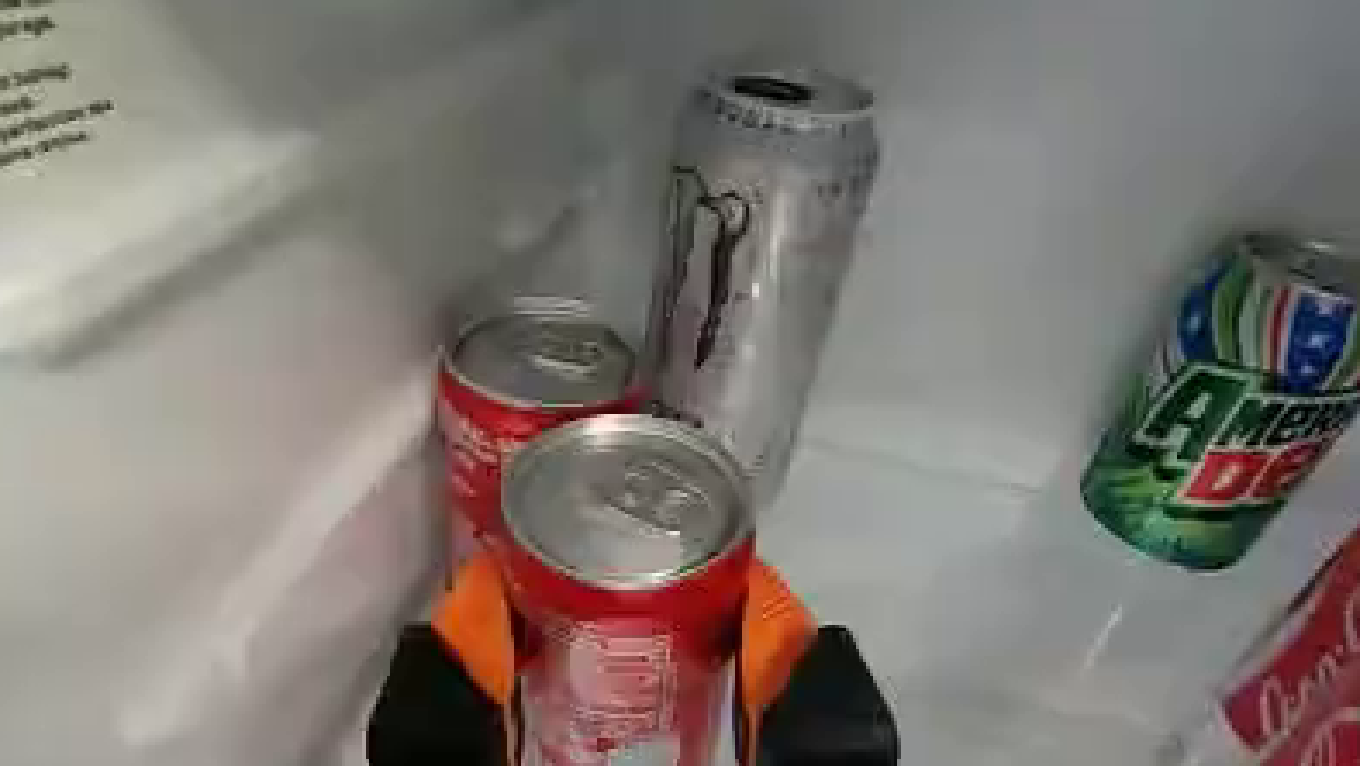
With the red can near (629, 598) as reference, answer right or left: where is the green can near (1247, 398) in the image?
right
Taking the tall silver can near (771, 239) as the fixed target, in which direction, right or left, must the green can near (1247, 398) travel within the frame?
left
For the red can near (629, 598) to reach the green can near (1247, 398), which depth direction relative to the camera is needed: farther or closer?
farther
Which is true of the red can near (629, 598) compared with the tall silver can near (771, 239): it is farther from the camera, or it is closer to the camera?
closer
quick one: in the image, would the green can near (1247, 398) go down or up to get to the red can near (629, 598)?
down
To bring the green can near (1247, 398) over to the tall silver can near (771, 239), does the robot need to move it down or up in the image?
up
